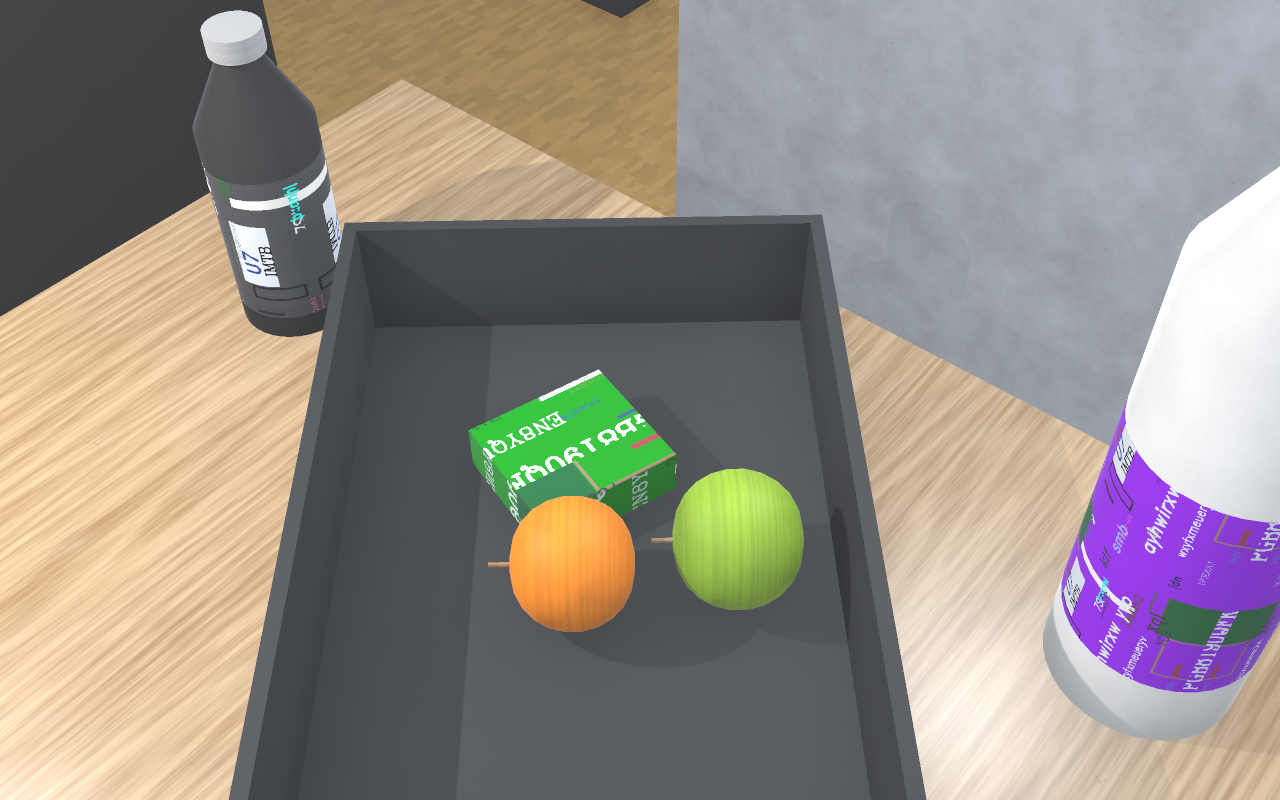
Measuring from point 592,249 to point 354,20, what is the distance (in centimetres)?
166.6

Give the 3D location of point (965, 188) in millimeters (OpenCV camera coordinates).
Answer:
(268, -174, 1131)

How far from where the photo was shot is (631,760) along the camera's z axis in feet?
1.974

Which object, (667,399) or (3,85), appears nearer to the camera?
(667,399)

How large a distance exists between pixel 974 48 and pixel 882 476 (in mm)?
469

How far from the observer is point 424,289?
773mm

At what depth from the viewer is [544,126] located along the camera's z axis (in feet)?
6.746

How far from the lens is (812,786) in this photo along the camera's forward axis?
0.593 meters

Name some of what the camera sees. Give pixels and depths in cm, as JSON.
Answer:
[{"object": "bottle", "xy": [266, 180], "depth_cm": 71.3}]

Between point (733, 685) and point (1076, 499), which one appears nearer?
point (733, 685)

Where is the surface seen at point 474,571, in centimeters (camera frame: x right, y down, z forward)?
(-8.1, 8.4, 67.3)

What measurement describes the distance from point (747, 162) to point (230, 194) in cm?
65.5

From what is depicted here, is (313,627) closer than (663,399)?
Yes

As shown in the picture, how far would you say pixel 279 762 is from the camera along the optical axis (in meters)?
0.559

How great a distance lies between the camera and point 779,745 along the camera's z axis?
60.6cm

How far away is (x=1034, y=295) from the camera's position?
114.7 cm

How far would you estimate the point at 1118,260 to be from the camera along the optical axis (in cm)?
107.1

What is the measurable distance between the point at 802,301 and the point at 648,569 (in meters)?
0.198
